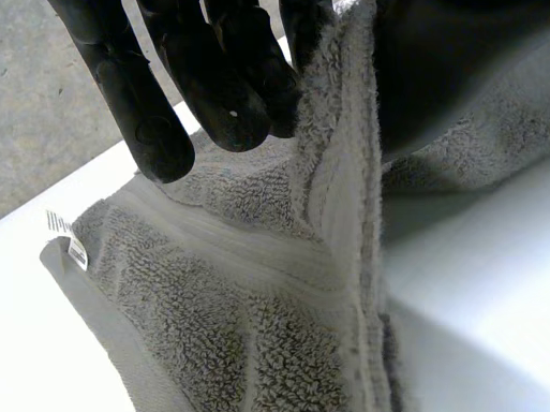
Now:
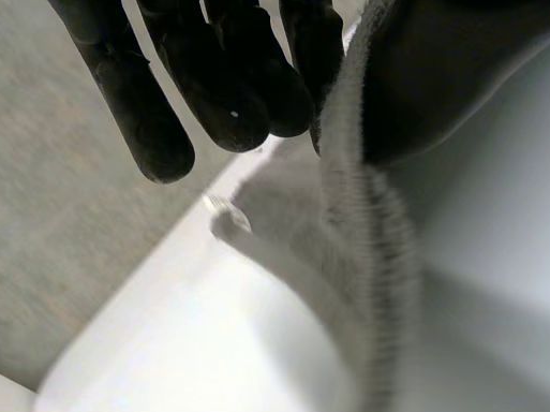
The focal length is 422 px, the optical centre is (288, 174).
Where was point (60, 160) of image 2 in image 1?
out of view
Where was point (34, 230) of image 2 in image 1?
out of view
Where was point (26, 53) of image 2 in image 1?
out of view
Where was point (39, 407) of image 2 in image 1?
out of view
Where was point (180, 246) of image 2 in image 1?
[44, 208]
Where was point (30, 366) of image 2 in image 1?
out of view
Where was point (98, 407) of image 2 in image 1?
out of view
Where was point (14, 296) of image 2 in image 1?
out of view
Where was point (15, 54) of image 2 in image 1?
out of view
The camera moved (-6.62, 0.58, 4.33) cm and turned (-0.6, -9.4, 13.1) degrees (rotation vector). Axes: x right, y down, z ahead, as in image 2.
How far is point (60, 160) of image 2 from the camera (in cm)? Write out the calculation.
Same point in image 1: out of view, so can't triangulate
Estimated depth: about 52.1 cm
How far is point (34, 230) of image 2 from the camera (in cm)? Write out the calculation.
Same point in image 1: out of view, so can't triangulate
Estimated depth: about 51.7 cm
